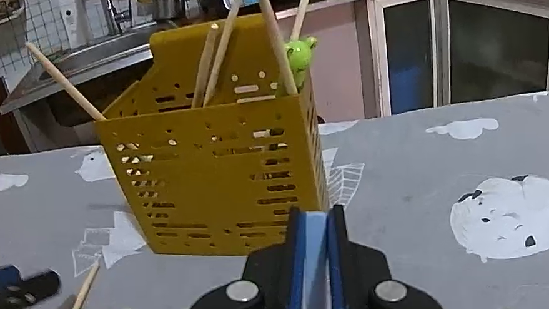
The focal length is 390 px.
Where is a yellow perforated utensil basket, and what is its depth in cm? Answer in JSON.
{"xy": [213, 181], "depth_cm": 25.7}
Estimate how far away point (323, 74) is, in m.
1.349
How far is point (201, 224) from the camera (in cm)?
28.0
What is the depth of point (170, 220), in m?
0.278
